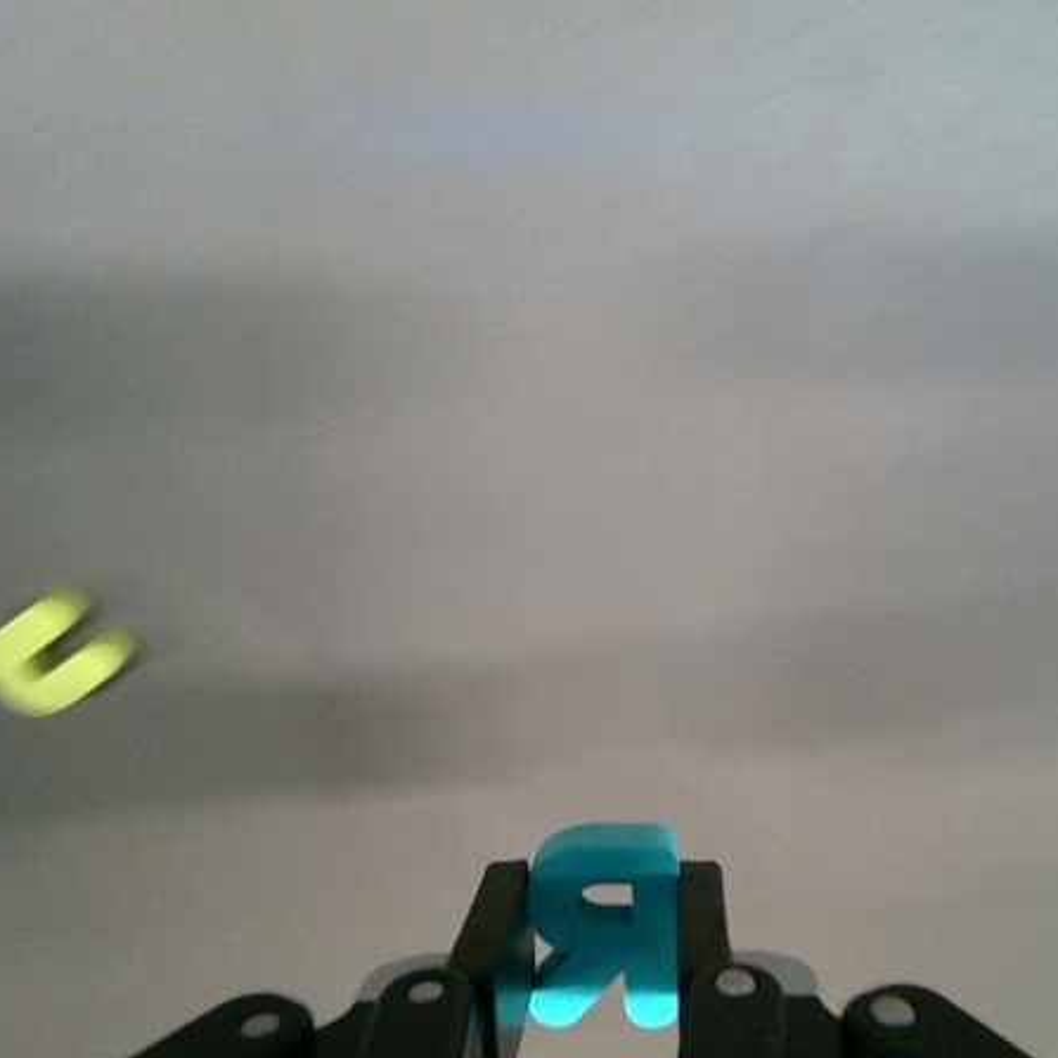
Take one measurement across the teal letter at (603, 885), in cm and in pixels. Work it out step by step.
Real size ≈ 2.7 cm
Edges: (603, 824), (603, 992)
Size in pixels = 992 − 824 = 168 px
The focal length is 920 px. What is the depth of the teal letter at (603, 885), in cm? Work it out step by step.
Depth = focal length × real size / size in pixels = 920 × 2.7 / 168 = 14.8 cm
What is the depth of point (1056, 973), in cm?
31.7
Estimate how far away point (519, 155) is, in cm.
19.9
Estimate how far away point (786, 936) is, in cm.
29.0
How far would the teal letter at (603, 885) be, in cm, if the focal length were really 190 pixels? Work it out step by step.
Depth = focal length × real size / size in pixels = 190 × 2.7 / 168 = 3.1 cm
